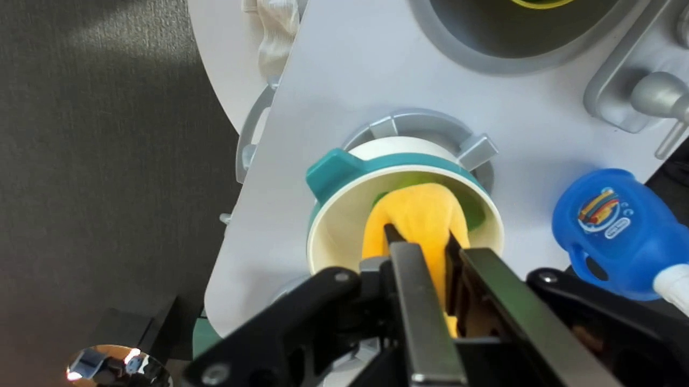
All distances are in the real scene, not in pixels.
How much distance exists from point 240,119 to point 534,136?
57.6 cm

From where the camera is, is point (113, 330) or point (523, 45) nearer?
point (523, 45)

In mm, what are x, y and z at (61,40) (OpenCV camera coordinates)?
(-1000, -546, 1388)

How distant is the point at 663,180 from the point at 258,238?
1.935 metres

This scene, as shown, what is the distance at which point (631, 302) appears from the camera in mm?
110

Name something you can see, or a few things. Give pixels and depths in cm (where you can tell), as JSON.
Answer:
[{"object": "blue bottle", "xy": [619, 231], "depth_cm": 26.4}, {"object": "white bowl", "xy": [340, 229]}, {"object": "orange plushie", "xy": [421, 207], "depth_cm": 15.7}]

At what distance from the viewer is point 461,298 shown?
0.137 m

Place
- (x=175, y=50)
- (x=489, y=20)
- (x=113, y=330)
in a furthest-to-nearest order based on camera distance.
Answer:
(x=113, y=330) > (x=175, y=50) > (x=489, y=20)

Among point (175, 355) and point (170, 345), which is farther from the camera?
point (175, 355)

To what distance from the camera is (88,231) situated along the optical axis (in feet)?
5.915

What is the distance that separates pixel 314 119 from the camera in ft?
0.969

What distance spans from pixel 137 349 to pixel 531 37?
6.608 ft

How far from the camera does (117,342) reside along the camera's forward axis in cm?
189.0

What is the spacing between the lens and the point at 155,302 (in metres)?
2.028

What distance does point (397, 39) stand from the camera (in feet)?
0.878

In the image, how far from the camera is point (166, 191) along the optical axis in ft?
5.552

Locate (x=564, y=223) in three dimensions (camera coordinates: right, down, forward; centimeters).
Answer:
(17.0, 2.2, 30.7)

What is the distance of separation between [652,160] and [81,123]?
178.9 cm
